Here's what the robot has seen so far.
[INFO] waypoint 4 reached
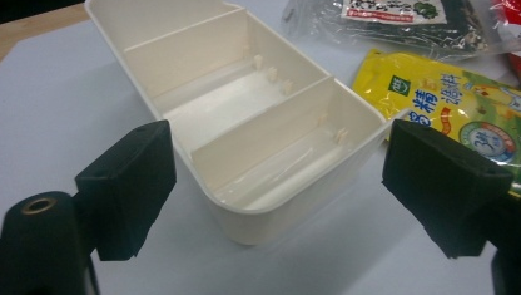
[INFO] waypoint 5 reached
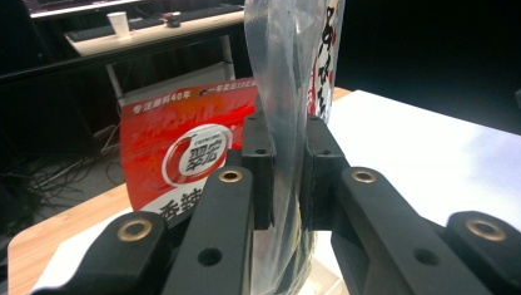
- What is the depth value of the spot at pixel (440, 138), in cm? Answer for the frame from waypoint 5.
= 51.7
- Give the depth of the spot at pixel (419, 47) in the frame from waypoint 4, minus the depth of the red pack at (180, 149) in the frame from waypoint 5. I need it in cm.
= 5.9
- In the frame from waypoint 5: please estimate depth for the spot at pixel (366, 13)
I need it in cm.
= 126.1
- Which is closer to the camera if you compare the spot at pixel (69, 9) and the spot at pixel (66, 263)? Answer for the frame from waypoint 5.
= spot at pixel (66, 263)
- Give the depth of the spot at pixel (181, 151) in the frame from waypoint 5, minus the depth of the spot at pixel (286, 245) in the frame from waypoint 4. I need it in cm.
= 6.0
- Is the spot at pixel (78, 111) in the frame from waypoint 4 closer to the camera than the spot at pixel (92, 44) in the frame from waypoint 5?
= Yes.
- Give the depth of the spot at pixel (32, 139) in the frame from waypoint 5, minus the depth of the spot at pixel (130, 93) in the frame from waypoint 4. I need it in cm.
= 127.5
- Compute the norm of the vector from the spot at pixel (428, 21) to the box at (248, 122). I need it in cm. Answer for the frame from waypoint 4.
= 28.3
